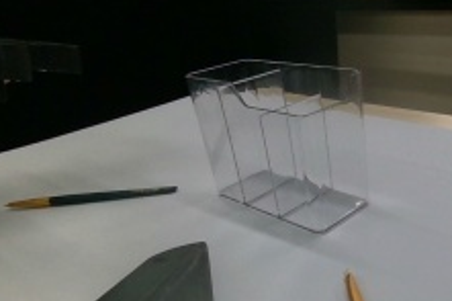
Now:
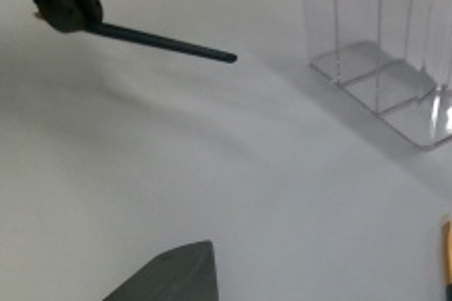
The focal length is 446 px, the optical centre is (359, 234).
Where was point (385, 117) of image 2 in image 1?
[287, 218]
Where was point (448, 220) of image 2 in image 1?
[348, 273]
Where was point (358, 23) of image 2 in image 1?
[251, 152]
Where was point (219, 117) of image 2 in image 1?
[148, 246]
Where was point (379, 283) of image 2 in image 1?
out of view
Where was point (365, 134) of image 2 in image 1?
[273, 233]
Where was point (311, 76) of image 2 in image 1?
[223, 203]
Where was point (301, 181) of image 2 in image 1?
[226, 275]
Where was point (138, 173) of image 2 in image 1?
[79, 300]
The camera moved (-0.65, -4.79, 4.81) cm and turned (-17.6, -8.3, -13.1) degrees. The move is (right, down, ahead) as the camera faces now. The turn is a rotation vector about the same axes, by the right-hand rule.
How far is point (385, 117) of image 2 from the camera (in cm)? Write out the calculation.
Match in image 1: (287, 218)
Lens distortion: small
Corrected for the turn = (287, 218) rotated by (17.6, 8.3, 13.1) degrees = (372, 67)
Shift in y = 67 - 117 = -50 px
Pixels from centre = 67 - 234 = -167 px
Depth = (focal length * move down - pixels from centre * move ahead) / shift = (446 * (-4.79) - (-167) * 4.81) / (-50) = (-2136.34 - (-803.27)) / (-50) = -1333.07 / (-50) = 26.7 cm
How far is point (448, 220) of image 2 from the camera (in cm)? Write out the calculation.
Match in image 1: (348, 273)
Lens distortion: small
Corrected for the turn = (348, 273) rotated by (17.6, 8.3, 13.1) degrees = (420, 139)
Shift in y = 139 - 220 = -81 px
Pixels from centre = 139 - 234 = -95 px
Depth = (focal length * move down - pixels from centre * move ahead) / shift = (446 * (-4.79) - (-95) * 4.81) / (-81) = (-2136.34 - (-456.95)) / (-81) = -1679.39 / (-81) = 20.7 cm
